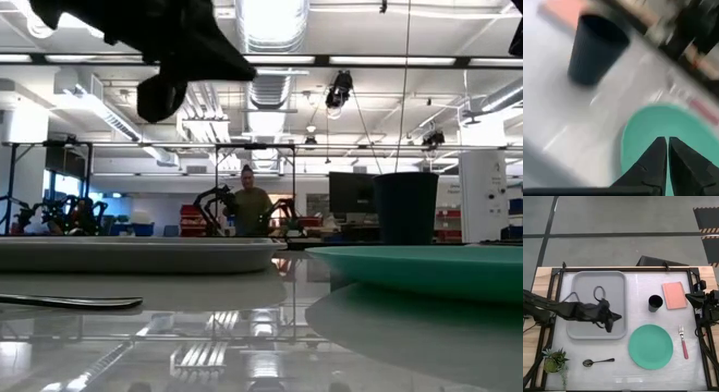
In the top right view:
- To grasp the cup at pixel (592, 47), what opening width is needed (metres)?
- 0.070 m
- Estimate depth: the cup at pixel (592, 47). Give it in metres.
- 0.279 m
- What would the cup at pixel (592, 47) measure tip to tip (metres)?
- 0.110 m
